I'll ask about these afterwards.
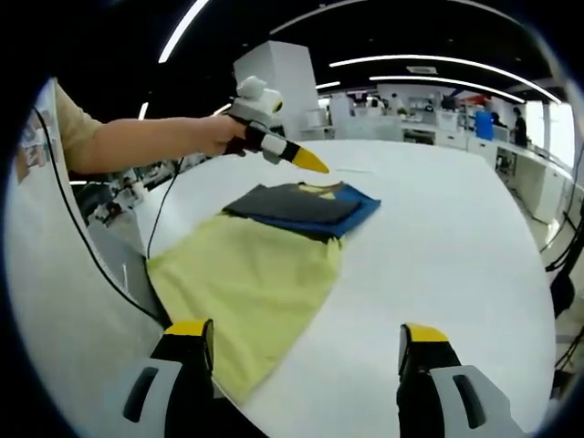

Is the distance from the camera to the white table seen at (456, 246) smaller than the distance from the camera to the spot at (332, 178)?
Yep

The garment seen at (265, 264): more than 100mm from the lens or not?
Yep

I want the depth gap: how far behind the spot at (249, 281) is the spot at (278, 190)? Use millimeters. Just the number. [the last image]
246

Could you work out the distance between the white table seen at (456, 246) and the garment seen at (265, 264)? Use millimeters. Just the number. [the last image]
275

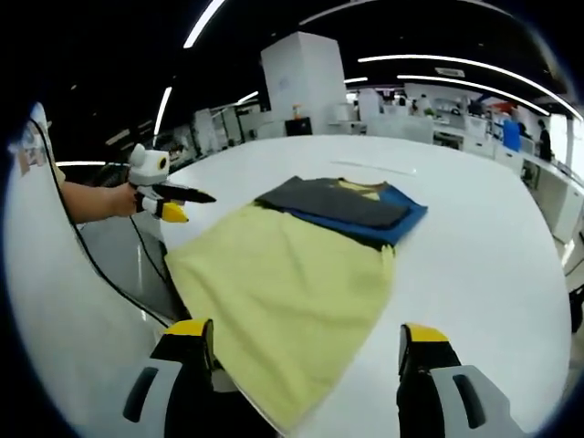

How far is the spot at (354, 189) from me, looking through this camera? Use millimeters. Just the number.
396

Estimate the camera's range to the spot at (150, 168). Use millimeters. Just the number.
257

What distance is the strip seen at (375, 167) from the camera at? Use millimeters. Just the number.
525

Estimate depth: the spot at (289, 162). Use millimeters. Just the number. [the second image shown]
707

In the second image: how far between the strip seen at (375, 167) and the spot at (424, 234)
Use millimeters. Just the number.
342

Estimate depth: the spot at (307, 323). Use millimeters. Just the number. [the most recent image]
175

